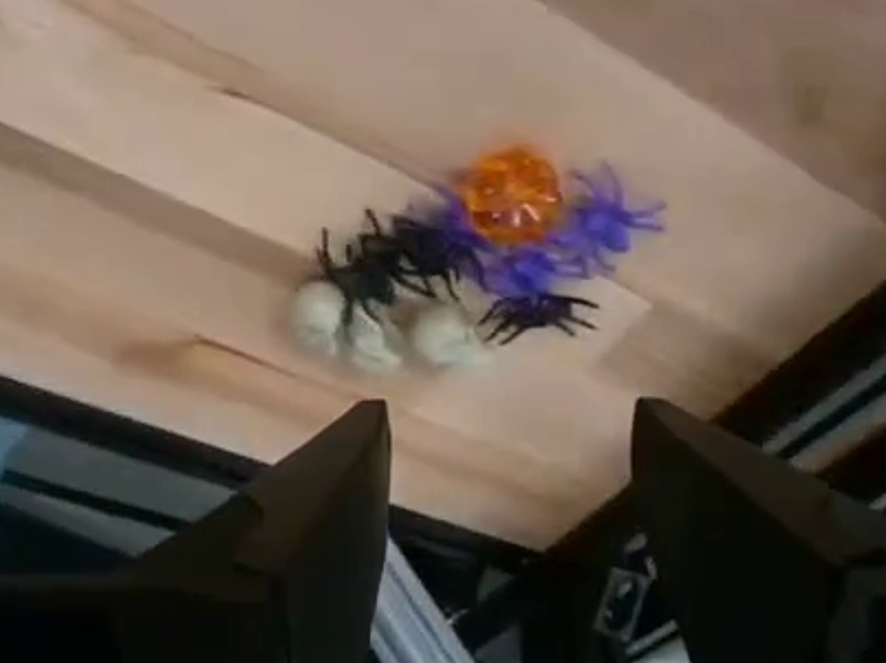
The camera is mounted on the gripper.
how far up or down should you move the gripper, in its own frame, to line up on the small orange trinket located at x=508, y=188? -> Shift 2.2 cm up.
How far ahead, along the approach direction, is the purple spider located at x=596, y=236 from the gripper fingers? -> The purple spider located at x=596, y=236: 8.1 cm.
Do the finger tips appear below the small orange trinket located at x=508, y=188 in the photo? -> Yes.
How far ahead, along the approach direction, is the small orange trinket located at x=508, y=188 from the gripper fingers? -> The small orange trinket located at x=508, y=188: 7.4 cm.
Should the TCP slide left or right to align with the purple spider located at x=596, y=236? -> Looks like right.
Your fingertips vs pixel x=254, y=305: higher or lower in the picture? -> In the picture, the fingertips appear lower than pixel x=254, y=305.
